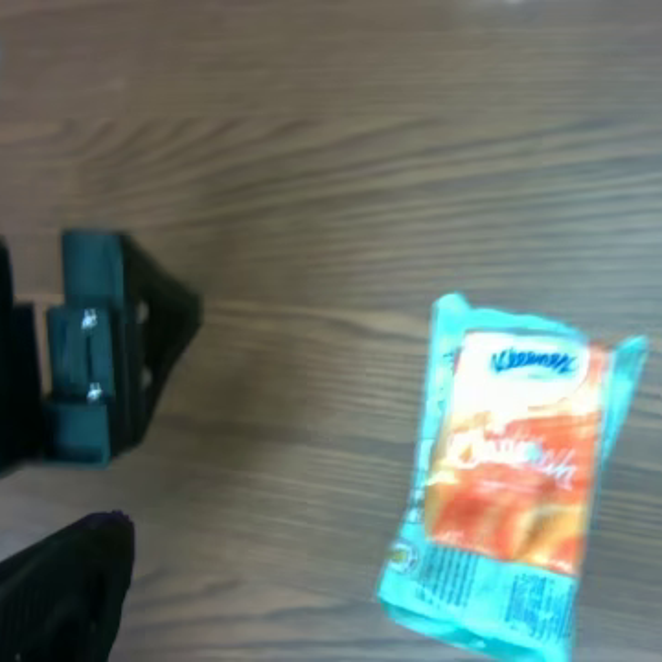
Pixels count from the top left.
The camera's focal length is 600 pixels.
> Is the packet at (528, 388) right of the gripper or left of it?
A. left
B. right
B.
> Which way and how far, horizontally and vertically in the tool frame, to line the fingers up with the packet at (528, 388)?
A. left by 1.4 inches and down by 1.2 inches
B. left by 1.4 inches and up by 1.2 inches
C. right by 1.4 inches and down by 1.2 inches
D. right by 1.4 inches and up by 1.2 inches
C.
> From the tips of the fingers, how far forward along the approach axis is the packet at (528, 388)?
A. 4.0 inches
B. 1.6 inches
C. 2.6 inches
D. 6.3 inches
A.
